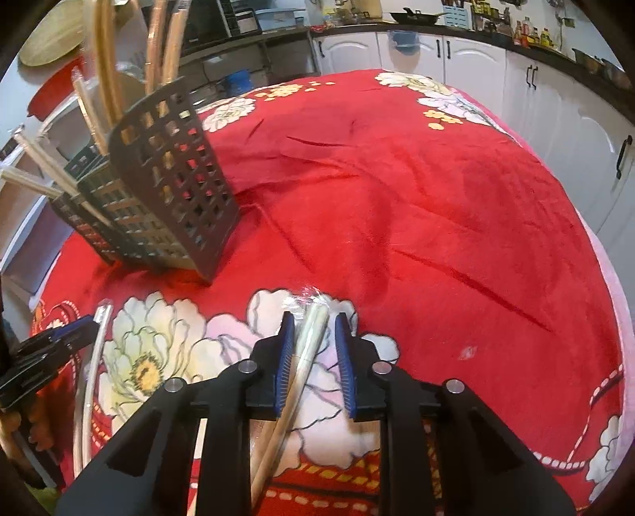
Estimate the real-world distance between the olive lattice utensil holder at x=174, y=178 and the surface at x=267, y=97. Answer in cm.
roughly 34.9 cm
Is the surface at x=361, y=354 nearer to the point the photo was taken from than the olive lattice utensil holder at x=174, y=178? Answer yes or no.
yes
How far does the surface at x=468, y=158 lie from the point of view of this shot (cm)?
roughly 16.8 cm
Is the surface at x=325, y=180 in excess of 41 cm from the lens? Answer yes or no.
no
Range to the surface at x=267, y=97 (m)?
roughly 0.364 m
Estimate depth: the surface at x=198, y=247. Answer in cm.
roughly 14.6 cm
